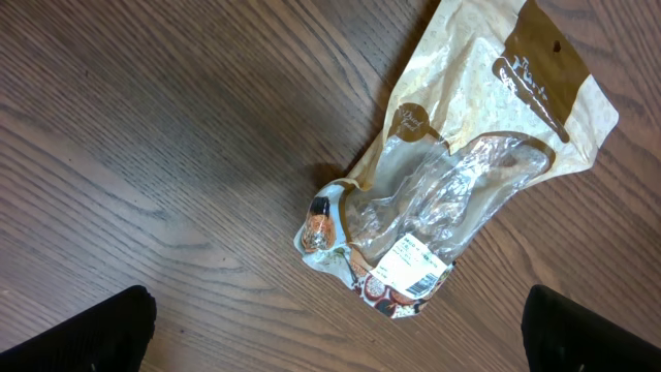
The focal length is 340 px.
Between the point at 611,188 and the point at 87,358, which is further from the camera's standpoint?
the point at 611,188

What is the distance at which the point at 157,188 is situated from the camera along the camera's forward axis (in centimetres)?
22.0

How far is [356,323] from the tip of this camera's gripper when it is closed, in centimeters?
20.3

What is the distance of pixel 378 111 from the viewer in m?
0.216

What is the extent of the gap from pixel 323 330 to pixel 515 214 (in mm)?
179

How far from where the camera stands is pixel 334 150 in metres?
0.223

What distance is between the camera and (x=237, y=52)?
195mm

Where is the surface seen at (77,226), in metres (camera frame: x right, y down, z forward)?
(-0.171, 0.027, 0.224)

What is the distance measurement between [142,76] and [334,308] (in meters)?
0.213

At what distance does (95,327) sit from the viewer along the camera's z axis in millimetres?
74

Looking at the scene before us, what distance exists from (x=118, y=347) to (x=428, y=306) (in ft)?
0.814

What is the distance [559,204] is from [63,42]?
0.346 metres

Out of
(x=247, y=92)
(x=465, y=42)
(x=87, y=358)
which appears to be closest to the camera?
(x=87, y=358)

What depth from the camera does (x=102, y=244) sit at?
23.1cm

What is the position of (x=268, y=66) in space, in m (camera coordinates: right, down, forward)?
(-0.038, -0.072, 0.200)

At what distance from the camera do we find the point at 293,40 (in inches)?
7.71

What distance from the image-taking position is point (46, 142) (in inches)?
7.98

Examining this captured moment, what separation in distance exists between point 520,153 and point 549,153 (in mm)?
17

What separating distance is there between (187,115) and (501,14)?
0.189 metres

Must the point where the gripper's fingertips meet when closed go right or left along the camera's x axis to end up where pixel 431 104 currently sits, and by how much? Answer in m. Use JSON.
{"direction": "right", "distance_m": 0.058}

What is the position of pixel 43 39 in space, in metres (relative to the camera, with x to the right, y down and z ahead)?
(-0.158, -0.081, 0.183)

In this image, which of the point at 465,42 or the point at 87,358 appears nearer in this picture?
the point at 87,358

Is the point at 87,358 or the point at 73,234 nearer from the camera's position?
the point at 87,358

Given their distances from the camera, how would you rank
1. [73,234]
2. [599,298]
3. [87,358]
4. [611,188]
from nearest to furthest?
[87,358] < [73,234] < [611,188] < [599,298]

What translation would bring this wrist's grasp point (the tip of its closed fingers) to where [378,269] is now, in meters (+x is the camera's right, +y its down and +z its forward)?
(0.033, 0.022, 0.130)

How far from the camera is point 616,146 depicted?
0.244m

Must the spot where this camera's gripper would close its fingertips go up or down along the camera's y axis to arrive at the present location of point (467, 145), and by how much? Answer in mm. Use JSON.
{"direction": "up", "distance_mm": 59}
